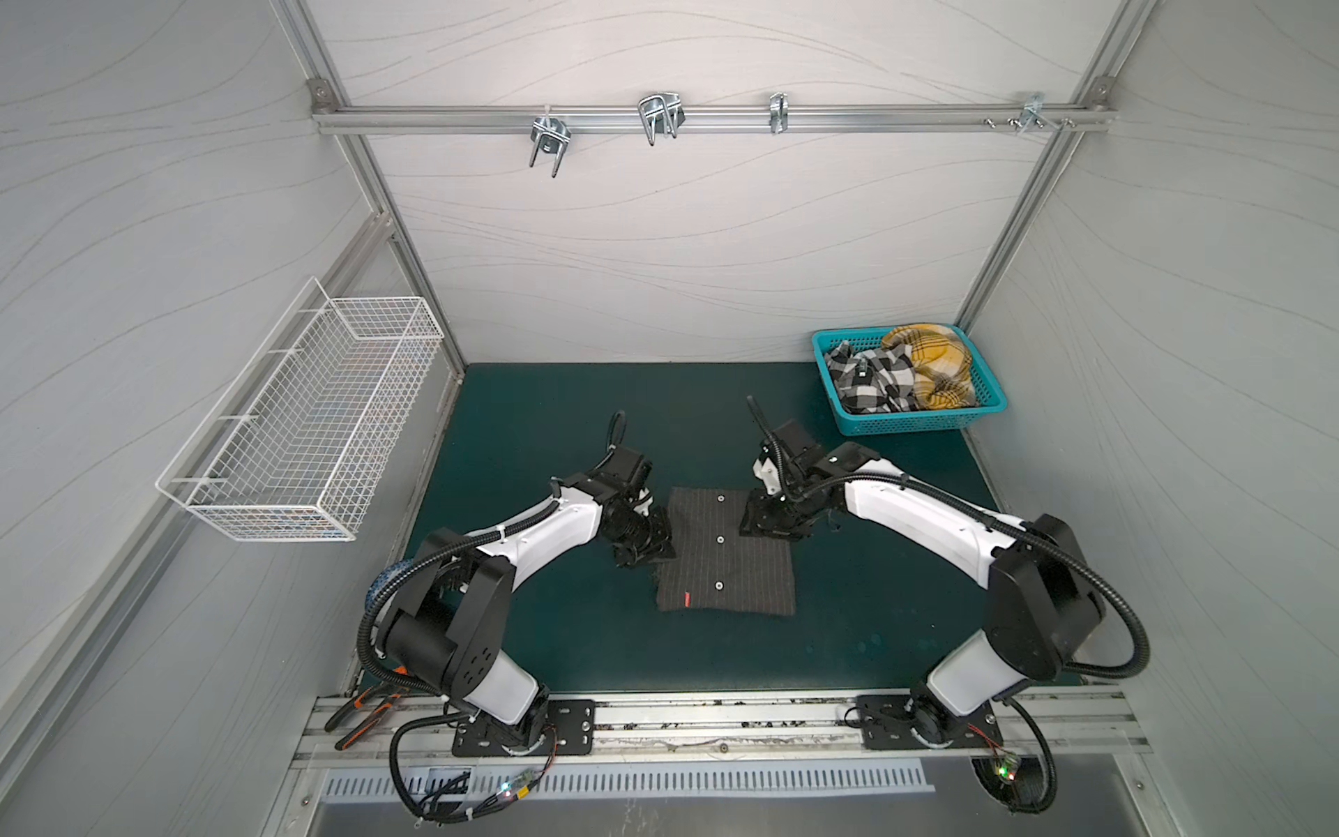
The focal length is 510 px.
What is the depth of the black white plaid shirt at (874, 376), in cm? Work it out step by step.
True span ≈ 18.1 cm
Opposite edges: (832, 376), (916, 376)
Apparent span = 916 − 832 = 84 px
Distance = focal length × true span ÷ apparent span = 510 × 18.1 ÷ 84 = 109.9 cm
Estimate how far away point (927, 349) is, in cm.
110.4
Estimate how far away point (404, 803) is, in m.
0.680
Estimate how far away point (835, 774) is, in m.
0.718
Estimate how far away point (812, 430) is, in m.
1.139
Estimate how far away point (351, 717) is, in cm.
75.5
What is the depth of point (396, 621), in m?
0.458
